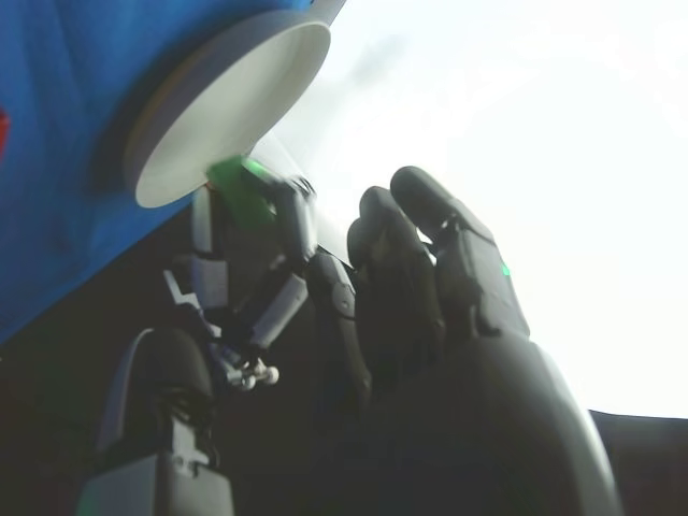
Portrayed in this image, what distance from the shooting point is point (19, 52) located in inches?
4.81

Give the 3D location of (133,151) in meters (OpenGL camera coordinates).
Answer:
(-0.142, 0.075, -0.213)

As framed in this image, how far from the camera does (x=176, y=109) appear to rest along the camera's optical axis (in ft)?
0.63

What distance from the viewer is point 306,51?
0.29 meters

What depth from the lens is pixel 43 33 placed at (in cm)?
12.4

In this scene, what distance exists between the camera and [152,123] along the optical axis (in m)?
0.20

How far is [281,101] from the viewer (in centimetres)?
34.9

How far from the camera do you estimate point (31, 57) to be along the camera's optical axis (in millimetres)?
128

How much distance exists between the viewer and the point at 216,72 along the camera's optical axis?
187 mm

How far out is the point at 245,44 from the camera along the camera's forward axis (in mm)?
190
